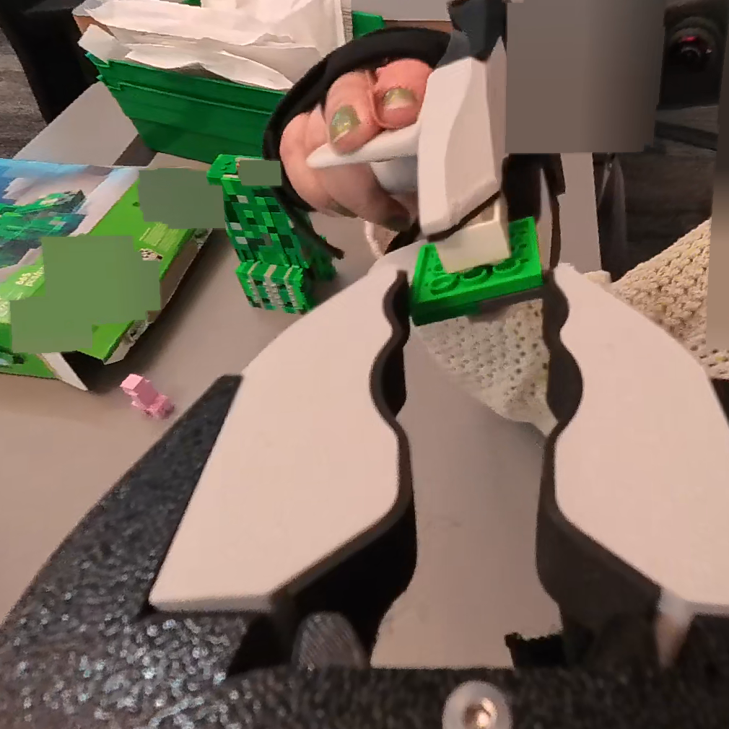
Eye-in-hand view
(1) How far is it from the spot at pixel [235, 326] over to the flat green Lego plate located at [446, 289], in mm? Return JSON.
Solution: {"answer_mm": 477}
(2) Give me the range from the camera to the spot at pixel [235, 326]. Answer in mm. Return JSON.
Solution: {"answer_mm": 590}
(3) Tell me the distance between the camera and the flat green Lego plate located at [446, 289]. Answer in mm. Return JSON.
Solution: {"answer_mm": 133}
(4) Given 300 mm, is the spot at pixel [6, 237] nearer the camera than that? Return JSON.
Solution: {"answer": false}
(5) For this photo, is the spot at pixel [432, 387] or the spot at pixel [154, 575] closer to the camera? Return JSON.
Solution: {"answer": "spot at pixel [154, 575]"}
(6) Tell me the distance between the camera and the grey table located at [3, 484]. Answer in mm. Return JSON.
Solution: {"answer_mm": 526}
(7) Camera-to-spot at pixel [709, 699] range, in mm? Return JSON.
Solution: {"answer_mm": 49}
